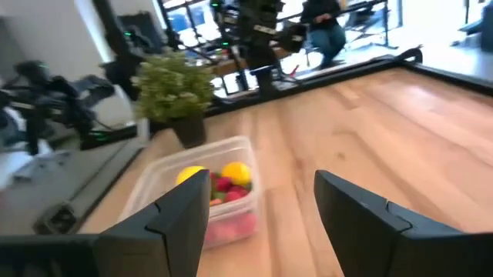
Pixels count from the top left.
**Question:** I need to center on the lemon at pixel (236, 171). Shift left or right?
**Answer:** left

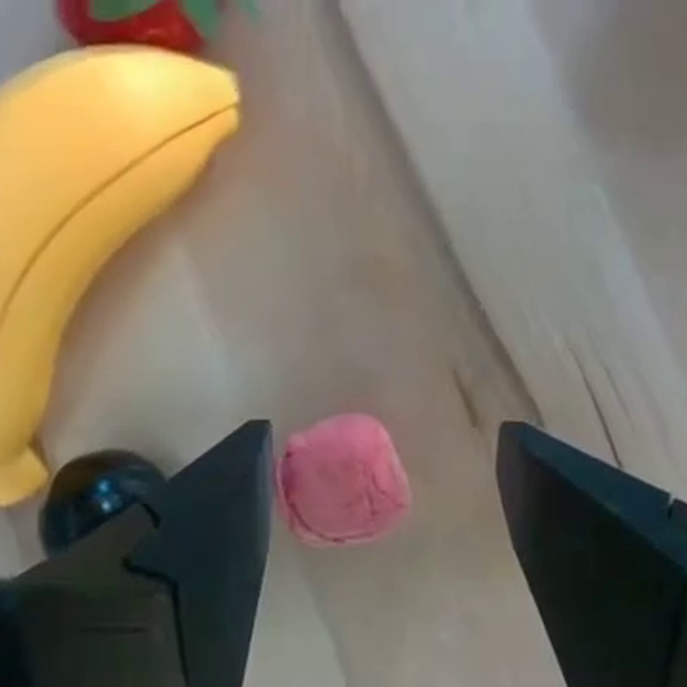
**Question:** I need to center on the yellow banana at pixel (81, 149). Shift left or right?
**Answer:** left

